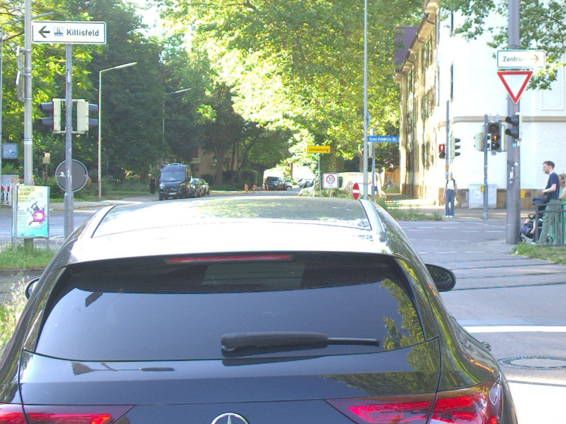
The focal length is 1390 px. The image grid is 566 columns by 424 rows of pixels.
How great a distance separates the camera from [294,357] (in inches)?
148

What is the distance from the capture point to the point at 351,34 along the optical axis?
64.1 metres

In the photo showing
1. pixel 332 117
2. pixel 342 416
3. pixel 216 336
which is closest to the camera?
pixel 342 416

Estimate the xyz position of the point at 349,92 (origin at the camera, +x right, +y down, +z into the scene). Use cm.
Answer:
(317, -567, 6593)

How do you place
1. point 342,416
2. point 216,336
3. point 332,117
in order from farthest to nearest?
point 332,117, point 216,336, point 342,416

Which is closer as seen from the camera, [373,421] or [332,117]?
[373,421]

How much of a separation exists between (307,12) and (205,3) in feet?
18.4

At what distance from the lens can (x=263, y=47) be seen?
6223 cm

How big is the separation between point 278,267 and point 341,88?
204 ft

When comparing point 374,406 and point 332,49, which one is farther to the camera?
point 332,49

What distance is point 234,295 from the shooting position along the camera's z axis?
4.14m

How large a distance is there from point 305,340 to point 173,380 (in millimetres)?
405

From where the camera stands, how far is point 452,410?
3.69m

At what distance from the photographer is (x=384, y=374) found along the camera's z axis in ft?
12.3

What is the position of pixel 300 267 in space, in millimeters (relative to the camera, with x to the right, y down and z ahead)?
(53, 161, 4066)

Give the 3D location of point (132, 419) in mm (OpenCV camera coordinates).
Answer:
(-398, 545, 3666)

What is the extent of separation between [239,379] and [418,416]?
1.61ft

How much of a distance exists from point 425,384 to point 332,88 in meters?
61.2

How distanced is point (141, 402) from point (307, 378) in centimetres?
45

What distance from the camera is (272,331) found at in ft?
12.7

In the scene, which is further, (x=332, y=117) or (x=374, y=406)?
(x=332, y=117)

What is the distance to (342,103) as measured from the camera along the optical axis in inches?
2538

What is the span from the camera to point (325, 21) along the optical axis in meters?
61.0
